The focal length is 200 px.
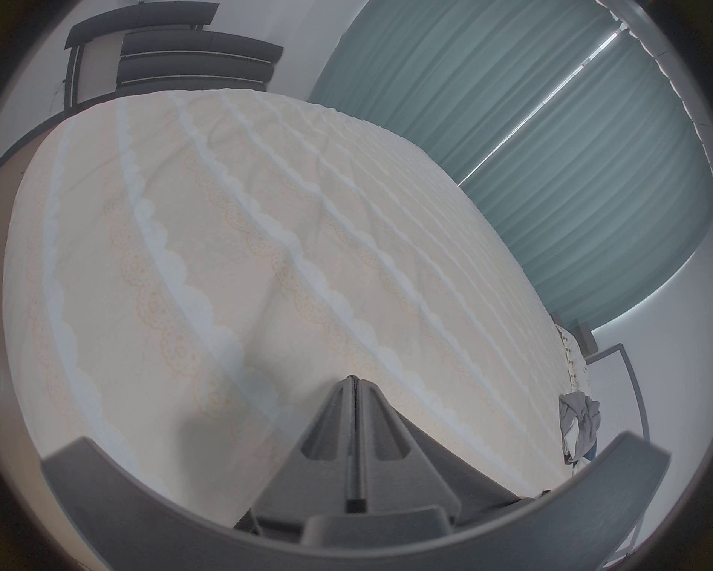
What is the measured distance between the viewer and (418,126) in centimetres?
117.0

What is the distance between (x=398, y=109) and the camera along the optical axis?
1.17 m

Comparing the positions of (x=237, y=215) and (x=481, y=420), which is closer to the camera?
(x=237, y=215)

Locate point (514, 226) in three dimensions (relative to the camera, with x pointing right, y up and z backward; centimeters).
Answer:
(114.1, 42.3, -114.7)

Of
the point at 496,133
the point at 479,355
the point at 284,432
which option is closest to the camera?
the point at 284,432

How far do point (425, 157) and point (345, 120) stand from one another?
0.65m

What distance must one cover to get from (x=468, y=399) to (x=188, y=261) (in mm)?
261

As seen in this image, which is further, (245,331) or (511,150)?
(511,150)

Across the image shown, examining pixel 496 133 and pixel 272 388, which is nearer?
pixel 272 388

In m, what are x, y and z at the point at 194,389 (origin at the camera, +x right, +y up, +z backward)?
(-0.076, -0.049, -0.069)

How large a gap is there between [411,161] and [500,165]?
995 millimetres

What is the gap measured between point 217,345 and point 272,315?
35 mm

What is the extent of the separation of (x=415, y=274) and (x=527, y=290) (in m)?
0.86

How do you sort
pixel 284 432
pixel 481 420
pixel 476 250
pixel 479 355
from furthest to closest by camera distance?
pixel 476 250
pixel 479 355
pixel 481 420
pixel 284 432

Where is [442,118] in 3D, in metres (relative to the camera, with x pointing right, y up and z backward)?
(0.619, 1.183, -1.054)

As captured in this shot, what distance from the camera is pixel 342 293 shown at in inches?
5.79

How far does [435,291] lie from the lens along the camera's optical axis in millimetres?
223

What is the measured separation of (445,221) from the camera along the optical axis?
396mm

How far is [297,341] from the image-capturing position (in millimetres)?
111

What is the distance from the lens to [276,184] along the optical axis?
0.17 metres

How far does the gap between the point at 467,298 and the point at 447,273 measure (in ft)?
0.16

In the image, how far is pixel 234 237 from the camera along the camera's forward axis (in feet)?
0.39

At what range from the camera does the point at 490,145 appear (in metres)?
0.98
